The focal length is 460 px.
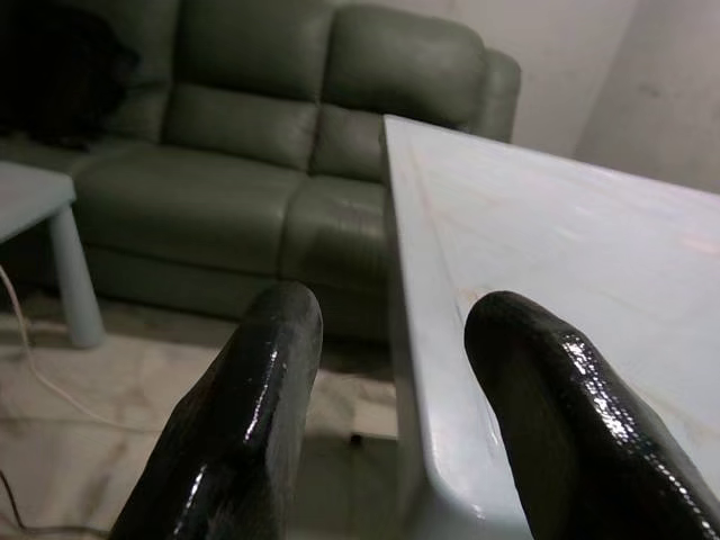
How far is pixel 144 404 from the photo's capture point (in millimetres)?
989

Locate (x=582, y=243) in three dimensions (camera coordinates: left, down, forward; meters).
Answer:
(-0.230, -0.030, 0.480)

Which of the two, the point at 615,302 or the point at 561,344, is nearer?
the point at 561,344

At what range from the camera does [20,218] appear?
0.81 meters

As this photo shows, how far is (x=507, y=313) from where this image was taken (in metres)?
0.09

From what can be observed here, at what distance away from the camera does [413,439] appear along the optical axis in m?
0.21

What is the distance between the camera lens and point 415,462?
200 mm

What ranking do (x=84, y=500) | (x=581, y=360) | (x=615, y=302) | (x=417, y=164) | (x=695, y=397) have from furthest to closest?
(x=84, y=500)
(x=417, y=164)
(x=615, y=302)
(x=695, y=397)
(x=581, y=360)

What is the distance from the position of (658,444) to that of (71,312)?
1.21 metres

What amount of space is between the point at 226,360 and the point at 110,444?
101.8 cm

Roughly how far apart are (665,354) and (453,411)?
193 mm

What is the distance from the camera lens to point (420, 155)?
667 millimetres

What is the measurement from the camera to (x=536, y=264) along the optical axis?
40.4 cm

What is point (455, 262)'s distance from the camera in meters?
0.37

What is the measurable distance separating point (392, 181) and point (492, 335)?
1.494ft

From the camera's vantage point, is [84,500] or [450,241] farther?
[84,500]

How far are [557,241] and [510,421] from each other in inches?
16.79

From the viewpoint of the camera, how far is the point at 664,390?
0.28 meters

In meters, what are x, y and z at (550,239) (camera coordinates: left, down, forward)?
(-0.193, -0.034, 0.472)

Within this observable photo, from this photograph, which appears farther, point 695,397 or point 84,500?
point 84,500

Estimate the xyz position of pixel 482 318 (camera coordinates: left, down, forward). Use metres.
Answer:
(-0.025, 0.010, 0.097)

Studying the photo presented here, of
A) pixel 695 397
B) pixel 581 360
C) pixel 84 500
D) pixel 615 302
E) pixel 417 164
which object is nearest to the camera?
pixel 581 360

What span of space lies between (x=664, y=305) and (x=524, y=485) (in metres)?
0.39
